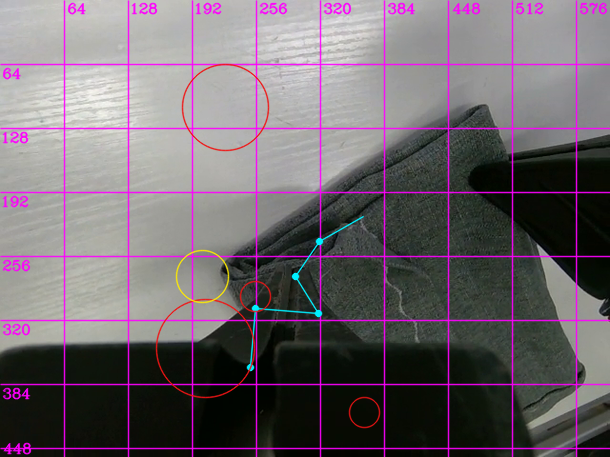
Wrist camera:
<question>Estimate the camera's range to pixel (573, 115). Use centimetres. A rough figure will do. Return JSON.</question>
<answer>{"estimate_cm": 22}</answer>
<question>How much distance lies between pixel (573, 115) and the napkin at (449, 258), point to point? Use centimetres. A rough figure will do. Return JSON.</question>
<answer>{"estimate_cm": 11}</answer>
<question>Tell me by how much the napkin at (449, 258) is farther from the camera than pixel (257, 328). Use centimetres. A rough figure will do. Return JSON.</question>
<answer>{"estimate_cm": 13}</answer>
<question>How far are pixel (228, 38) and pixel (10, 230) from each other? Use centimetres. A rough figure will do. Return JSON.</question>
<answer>{"estimate_cm": 12}</answer>
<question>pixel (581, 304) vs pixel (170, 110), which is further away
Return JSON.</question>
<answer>{"estimate": "pixel (581, 304)"}</answer>
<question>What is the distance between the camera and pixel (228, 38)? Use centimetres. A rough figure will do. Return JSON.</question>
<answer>{"estimate_cm": 16}</answer>
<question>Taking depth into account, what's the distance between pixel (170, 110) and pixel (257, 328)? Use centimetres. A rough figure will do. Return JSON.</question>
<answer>{"estimate_cm": 11}</answer>
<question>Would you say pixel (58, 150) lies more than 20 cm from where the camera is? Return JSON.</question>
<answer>{"estimate": false}</answer>
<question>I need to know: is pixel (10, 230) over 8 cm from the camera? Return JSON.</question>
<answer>{"estimate": true}</answer>
